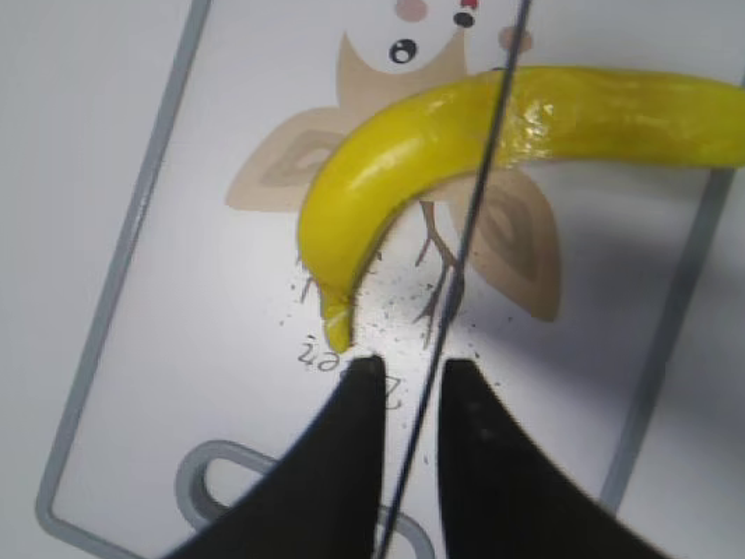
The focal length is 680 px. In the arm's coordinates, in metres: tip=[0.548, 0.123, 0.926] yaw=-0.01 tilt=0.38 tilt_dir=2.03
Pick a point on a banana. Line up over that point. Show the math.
Banana: pixel (536, 130)
Spot straight below the gripper: (475, 305)
Offset right in the picture ≈ 0.021 m
Offset up in the picture ≈ 0.065 m
Picture right, in the arm's axes = (cos(yaw), sin(yaw)) = (cos(-0.01), sin(-0.01)) = (1.000, -0.010)
Picture up, in the arm's axes = (-sin(yaw), cos(yaw)) = (0.010, 1.000)
Move = offset right * picture right + offset up * picture up = 0.021 * (1.000, -0.010) + 0.065 * (0.010, 1.000) = (0.022, 0.065) m
New position = tip + move = (0.548, 0.123) + (0.022, 0.065) = (0.570, 0.188) m
Distance to move = sqrt(0.022^2 + 0.065^2) = 0.069 m
Lined up to begin with (within 0.02 m)? 0.069 >= 0.02, so no
